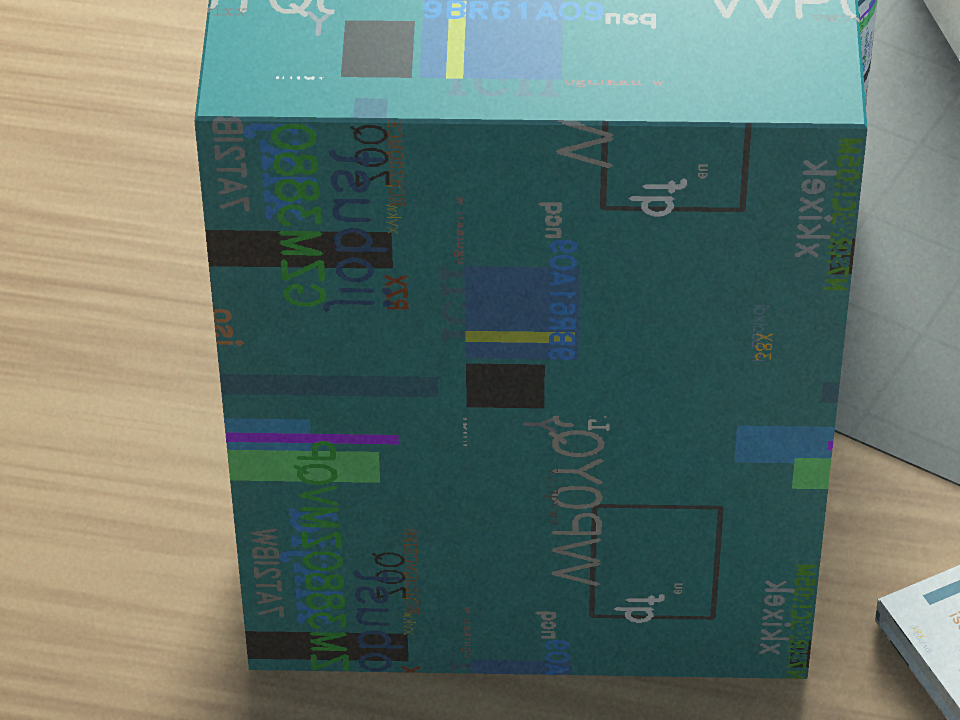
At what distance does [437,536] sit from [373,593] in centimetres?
3.0

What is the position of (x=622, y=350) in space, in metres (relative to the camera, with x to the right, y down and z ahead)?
(0.035, -0.002, 0.816)

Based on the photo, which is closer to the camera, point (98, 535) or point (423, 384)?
point (423, 384)

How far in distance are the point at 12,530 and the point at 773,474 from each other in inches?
9.22

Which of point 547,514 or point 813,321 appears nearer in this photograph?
point 813,321

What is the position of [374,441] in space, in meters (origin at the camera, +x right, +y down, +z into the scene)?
(-0.027, 0.021, 0.844)

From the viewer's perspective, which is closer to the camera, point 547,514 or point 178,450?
point 547,514

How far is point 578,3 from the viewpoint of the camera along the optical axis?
786 mm

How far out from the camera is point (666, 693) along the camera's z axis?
35.91 inches

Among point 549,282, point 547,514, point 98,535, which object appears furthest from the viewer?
point 98,535

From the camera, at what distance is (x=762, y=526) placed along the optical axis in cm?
86.5

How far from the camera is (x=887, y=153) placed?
105.2 centimetres

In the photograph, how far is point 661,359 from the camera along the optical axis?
81.8cm

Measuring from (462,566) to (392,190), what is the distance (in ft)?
0.46

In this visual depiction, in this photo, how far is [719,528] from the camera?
2.842 feet

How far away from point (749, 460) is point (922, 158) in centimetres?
23.4

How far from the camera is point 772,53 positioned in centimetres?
77.4

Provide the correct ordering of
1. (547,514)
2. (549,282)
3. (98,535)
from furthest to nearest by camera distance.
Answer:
(98,535), (547,514), (549,282)

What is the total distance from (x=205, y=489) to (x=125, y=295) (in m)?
0.08

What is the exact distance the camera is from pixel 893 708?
0.91 metres

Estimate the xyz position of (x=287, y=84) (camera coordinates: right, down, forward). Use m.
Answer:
(-0.045, -0.064, 0.768)

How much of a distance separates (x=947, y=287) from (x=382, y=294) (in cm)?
26.7

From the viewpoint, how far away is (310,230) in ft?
2.58
